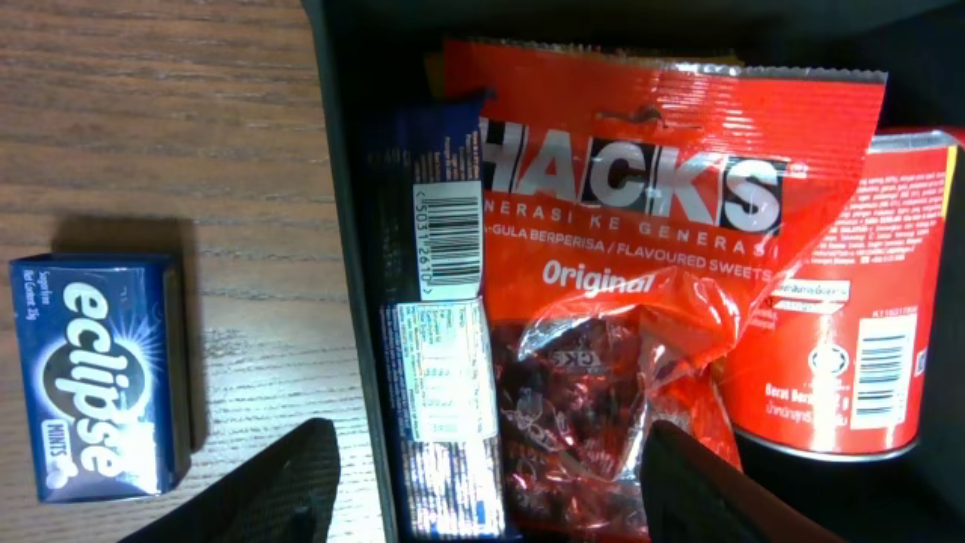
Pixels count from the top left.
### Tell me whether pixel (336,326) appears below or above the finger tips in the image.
above

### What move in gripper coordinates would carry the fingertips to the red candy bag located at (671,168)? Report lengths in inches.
right: 2.0 in / up: 1.6 in / forward: 2.4 in

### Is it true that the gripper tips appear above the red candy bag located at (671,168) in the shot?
no

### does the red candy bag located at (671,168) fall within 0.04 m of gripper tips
no

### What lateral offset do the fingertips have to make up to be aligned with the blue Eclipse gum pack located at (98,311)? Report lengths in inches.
left: 4.5 in

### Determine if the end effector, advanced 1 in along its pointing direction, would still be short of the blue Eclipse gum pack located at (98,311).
yes

